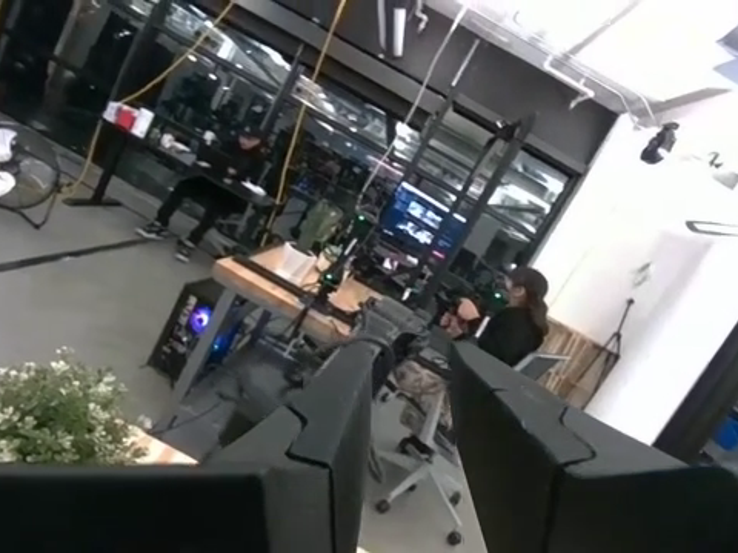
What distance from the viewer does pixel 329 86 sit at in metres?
4.68

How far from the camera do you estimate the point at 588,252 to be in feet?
14.03

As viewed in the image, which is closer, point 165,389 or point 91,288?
point 165,389

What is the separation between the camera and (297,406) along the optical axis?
7.4 cm

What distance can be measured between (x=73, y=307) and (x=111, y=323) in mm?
236

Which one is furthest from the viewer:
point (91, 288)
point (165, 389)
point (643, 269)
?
point (643, 269)

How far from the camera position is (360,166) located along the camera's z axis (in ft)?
15.41

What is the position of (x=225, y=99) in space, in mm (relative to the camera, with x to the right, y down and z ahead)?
(-1359, -1676, 4698)

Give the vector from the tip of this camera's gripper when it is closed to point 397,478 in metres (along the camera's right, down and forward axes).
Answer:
(0.153, 1.141, 2.735)

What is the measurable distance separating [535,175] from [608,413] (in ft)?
6.97

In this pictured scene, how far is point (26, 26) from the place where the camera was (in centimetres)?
470.6

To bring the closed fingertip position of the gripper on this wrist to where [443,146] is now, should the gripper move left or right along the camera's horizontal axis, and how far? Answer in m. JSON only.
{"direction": "right", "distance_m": 0.668}

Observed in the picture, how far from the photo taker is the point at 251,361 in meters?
2.82

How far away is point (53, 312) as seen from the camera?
2785 millimetres

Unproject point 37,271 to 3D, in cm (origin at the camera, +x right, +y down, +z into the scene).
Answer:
(-210.4, -3.4, 313.1)

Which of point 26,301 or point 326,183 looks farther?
point 326,183

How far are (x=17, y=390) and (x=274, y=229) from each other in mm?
4366

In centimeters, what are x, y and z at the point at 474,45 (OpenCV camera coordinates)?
(93.8, -206.3, 444.0)

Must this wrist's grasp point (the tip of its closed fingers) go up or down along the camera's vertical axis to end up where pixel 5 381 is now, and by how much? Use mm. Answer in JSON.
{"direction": "down", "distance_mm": 85}

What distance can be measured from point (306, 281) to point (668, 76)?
122.57 inches

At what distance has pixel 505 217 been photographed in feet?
14.85

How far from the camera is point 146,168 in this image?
16.475 feet

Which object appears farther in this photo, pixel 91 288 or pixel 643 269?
pixel 643 269

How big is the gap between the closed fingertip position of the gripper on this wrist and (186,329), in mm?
2730

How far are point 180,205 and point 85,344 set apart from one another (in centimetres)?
246.6

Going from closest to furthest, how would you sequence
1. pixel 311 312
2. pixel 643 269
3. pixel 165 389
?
pixel 311 312
pixel 165 389
pixel 643 269

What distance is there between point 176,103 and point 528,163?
3.33 m
